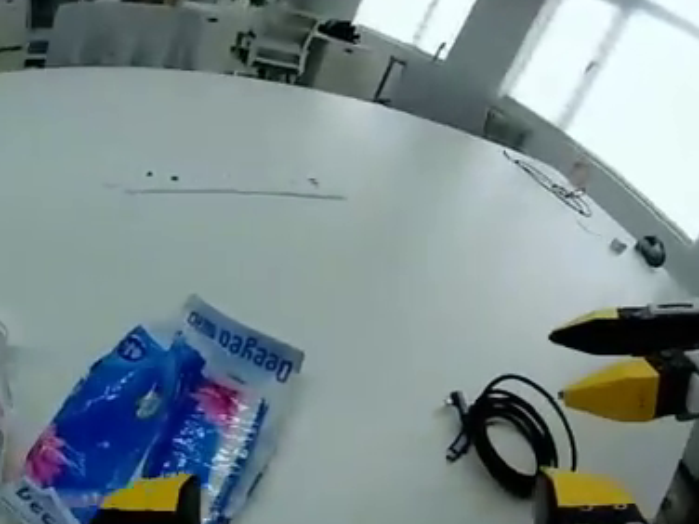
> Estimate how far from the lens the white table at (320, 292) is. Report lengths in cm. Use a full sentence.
The white table at (320, 292) has a depth from the camera of 37.4 centimeters.
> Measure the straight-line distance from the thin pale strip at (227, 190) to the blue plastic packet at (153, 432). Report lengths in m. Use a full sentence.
The direct distance between the thin pale strip at (227, 190) and the blue plastic packet at (153, 432) works out to 0.336 meters.
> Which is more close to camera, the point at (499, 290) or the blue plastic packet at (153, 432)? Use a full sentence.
In the comparison between the point at (499, 290) and the blue plastic packet at (153, 432), the closer to the camera is the blue plastic packet at (153, 432).
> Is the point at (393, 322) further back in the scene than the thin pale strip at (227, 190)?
Nope
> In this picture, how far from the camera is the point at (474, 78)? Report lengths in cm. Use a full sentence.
The distance from the camera to the point at (474, 78) is 271.0 centimeters.
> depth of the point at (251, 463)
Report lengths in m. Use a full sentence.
From where the picture was taken, the point at (251, 463) is about 0.204 meters away.
